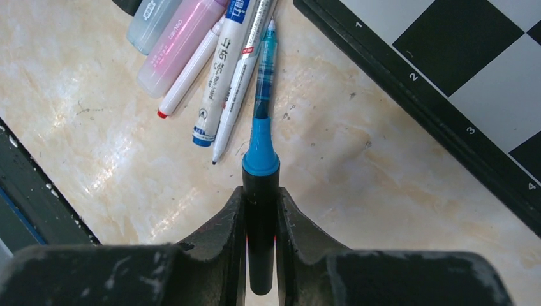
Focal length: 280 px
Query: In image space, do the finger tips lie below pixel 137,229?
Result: No.
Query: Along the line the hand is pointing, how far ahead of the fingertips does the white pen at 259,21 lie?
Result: About 8.0 centimeters.
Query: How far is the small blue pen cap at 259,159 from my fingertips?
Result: About 4.0 centimeters.
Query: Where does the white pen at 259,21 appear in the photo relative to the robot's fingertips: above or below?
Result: Above.
